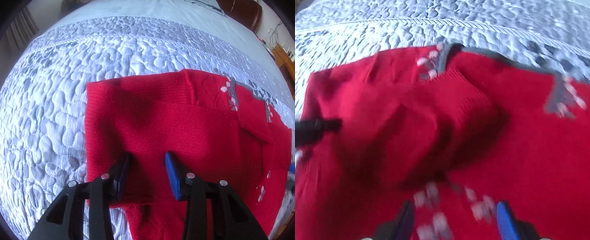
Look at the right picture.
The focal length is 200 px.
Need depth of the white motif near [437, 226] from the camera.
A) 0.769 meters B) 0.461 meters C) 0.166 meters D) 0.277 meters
C
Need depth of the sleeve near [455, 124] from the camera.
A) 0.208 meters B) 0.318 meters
A
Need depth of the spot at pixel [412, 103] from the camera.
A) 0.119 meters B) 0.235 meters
B
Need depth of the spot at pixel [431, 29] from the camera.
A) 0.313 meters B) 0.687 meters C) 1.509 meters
A
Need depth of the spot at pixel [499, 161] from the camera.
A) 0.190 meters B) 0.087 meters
A
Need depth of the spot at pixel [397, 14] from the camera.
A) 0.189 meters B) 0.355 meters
B
